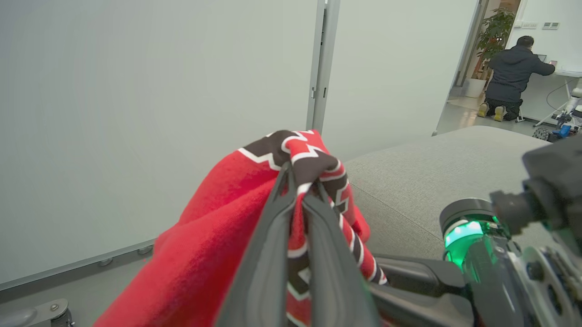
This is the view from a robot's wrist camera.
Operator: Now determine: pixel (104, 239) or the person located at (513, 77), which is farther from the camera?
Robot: the person located at (513, 77)
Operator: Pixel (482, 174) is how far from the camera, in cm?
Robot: 52.6 cm
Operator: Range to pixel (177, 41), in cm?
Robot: 48.2 cm
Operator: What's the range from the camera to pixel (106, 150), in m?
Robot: 0.485 m
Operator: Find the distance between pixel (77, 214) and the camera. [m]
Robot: 0.498 m
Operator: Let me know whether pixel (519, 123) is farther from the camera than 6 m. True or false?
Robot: false
